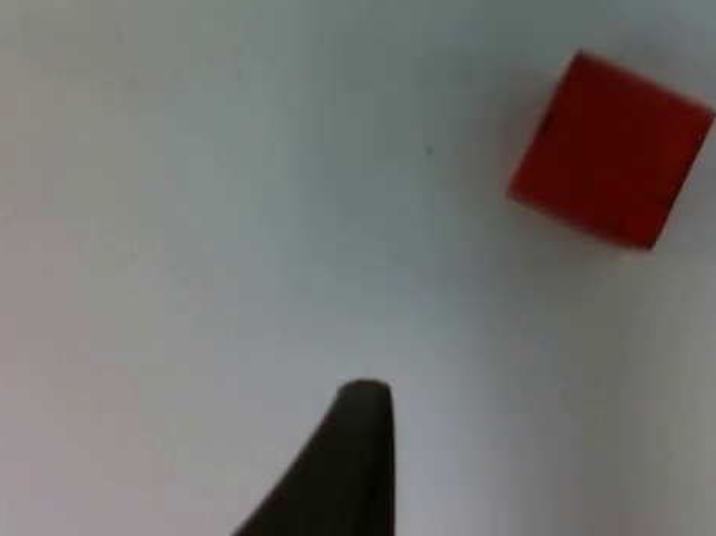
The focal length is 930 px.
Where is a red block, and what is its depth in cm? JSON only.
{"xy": [612, 149], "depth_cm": 29.0}
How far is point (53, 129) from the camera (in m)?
0.353
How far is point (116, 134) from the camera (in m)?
0.352
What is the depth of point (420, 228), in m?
0.345
